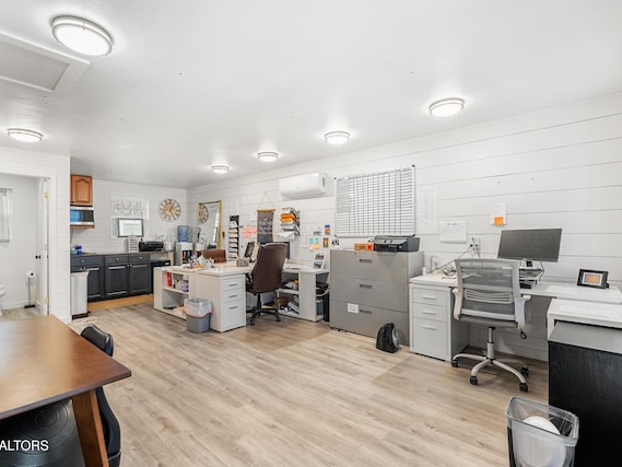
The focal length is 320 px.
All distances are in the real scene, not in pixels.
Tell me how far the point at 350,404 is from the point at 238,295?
2299 millimetres

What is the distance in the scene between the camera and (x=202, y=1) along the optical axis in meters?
1.64

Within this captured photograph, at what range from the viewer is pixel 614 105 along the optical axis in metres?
2.89

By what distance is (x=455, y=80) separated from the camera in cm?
257

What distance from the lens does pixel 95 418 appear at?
4.02 ft

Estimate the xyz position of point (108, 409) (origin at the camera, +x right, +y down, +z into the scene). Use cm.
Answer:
(-86, 75, 135)

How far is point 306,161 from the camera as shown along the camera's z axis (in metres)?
5.26

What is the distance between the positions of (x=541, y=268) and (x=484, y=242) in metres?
0.58

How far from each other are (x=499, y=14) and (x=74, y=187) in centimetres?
645

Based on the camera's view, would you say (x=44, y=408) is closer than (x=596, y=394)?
Yes

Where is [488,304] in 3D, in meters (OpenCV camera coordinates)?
(1.50, 0.60, 2.80)

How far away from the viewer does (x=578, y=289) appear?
2.82 m

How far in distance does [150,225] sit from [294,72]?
6.09 meters

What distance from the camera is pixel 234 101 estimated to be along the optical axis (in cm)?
288

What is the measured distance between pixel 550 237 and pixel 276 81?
8.81ft

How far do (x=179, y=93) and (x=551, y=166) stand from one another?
11.5 feet

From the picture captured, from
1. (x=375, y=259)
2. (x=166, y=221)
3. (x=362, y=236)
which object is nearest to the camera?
(x=375, y=259)

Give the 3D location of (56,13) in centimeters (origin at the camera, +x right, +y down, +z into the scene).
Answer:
(-135, -116, 166)

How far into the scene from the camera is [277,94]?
9.07 ft

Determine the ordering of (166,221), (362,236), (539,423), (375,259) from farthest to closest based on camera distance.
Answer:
(166,221)
(362,236)
(375,259)
(539,423)

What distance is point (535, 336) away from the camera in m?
3.25

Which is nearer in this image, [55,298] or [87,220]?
[55,298]

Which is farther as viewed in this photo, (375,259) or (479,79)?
(375,259)
